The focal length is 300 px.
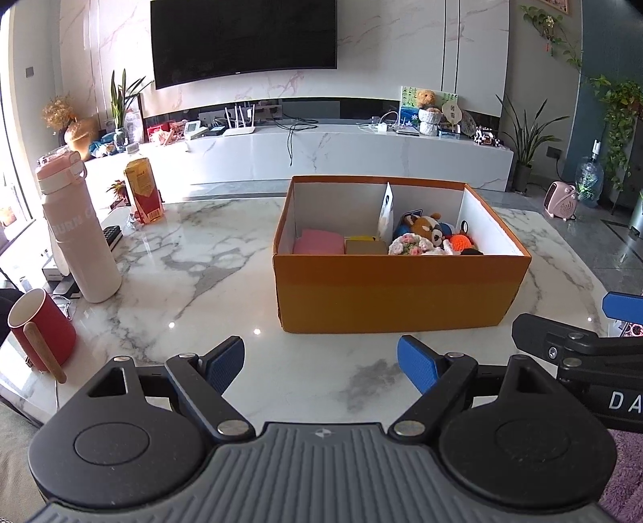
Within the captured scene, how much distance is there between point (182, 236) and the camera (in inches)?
20.93

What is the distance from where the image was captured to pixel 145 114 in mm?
1721

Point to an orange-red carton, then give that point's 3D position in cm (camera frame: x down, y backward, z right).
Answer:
(143, 191), at (-16.4, -54.0, -37.5)

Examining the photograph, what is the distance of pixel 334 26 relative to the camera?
1.30 metres

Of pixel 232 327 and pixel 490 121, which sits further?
pixel 490 121

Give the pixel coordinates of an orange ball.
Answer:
(461,242)

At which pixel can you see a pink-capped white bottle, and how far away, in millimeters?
[78,233], 318 millimeters

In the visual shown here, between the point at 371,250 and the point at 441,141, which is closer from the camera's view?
the point at 371,250

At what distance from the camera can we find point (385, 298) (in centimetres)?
31.5

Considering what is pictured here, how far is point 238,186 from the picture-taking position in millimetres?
1739

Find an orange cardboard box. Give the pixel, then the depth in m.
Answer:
[394,294], 0.310 m

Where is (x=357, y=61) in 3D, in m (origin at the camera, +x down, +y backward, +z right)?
(-1.284, -1.520, 0.231)

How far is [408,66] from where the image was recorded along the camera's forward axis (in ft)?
4.96

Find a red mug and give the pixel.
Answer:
(40, 328)

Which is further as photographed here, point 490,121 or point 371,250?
point 490,121

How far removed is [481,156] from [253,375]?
1904mm

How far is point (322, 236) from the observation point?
47.7 cm

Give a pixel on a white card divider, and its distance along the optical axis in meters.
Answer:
[387, 211], 0.423 meters

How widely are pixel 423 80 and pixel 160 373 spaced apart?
6.751ft

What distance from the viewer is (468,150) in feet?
5.27

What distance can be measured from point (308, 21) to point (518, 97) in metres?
1.51

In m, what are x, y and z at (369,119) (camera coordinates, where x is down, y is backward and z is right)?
(-1.008, -1.821, 0.327)

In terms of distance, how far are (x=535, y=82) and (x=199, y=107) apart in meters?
2.42
